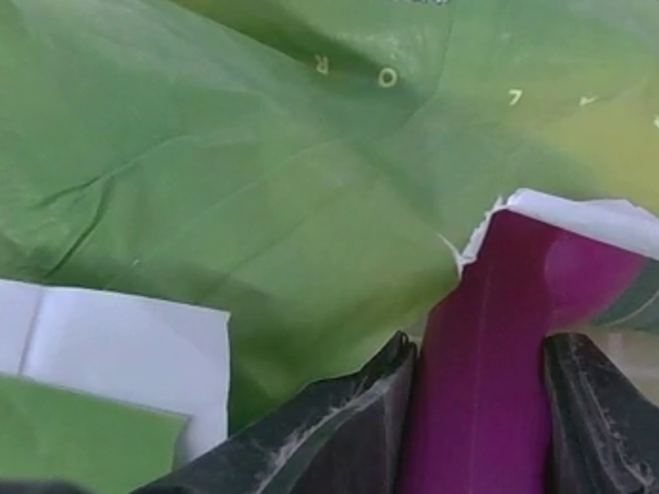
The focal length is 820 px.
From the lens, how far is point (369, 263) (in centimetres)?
11.8

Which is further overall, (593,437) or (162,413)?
(162,413)

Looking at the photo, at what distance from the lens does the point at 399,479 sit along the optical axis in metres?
0.10

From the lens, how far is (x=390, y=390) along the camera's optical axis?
10.4 cm

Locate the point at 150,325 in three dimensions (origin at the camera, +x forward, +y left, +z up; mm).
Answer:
(110, 22, -10)

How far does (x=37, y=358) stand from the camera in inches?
4.28

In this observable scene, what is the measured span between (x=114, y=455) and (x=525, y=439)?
5.0cm

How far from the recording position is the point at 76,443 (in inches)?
4.15

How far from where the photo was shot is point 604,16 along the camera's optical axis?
15.0 cm

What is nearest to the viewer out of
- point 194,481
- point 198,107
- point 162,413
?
point 194,481

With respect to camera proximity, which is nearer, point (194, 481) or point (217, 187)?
point (194, 481)

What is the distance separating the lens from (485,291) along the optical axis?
122 mm

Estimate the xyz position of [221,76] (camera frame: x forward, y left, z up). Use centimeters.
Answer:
(13.3, 1.6, 2.7)

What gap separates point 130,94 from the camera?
0.13 m

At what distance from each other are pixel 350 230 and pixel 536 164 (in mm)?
33

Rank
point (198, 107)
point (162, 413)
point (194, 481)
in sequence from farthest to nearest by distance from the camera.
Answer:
point (198, 107) > point (162, 413) > point (194, 481)

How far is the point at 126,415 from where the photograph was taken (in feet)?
0.35

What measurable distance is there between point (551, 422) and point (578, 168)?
0.141ft

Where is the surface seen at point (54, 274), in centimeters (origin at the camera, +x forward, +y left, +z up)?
(11.5, 3.5, -0.4)

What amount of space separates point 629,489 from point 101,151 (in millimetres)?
85

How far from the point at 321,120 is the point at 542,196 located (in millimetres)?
38

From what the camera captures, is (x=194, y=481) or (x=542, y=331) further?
(x=542, y=331)

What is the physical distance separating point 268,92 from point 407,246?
0.117ft
